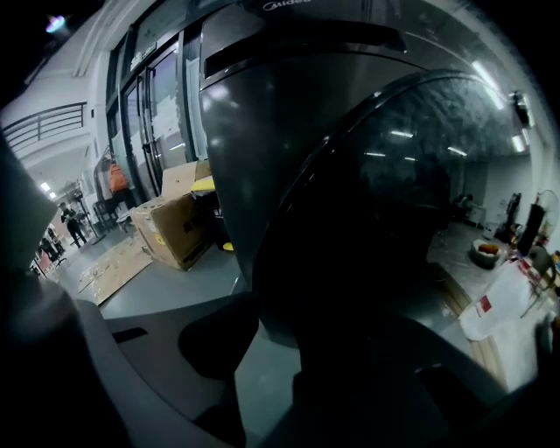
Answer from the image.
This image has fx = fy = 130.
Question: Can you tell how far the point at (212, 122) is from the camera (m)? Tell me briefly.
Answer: 0.105 m, roughly.

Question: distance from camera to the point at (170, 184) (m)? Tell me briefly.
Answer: 0.872 m or so.

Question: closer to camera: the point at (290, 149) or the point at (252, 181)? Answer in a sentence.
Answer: The point at (290, 149) is closest.

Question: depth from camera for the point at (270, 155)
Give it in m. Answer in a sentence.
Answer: Its depth is about 0.105 m.

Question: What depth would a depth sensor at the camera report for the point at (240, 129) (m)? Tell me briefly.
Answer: Approximately 0.100 m.

